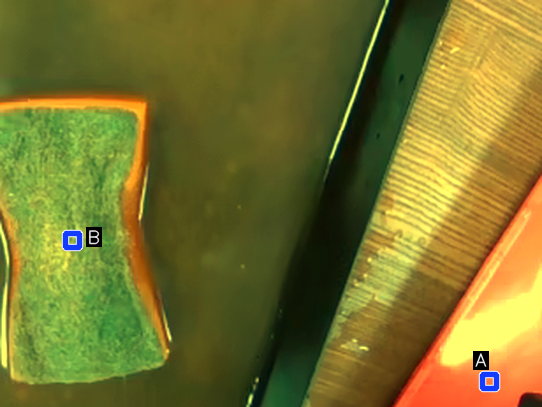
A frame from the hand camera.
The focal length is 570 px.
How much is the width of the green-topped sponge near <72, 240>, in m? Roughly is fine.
About 0.04 metres
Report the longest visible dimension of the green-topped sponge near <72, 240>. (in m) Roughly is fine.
About 0.09 metres
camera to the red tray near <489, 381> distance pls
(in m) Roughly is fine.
About 0.25 metres
